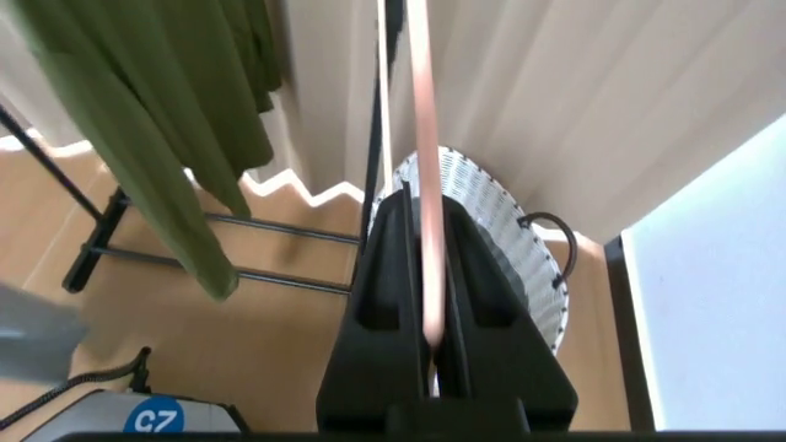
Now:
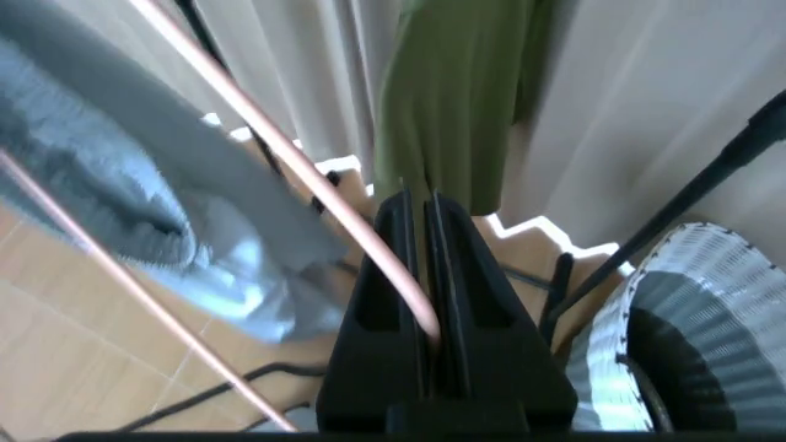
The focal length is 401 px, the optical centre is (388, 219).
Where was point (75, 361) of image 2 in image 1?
out of view
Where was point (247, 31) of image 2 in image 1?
out of view
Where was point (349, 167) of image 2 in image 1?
hidden
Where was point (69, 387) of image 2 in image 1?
out of view
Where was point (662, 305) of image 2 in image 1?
hidden
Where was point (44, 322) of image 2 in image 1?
out of view
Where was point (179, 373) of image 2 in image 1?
out of view
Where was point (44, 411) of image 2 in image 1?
out of view
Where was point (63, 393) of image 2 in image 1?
out of view
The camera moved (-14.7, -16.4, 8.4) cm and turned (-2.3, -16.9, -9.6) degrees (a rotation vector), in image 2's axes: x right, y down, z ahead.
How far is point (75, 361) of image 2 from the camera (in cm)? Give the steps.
In image 1: out of view, so can't triangulate
Depth ≈ 113.0 cm
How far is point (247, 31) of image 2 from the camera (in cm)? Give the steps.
In image 1: out of view, so can't triangulate
Depth ≈ 89.7 cm
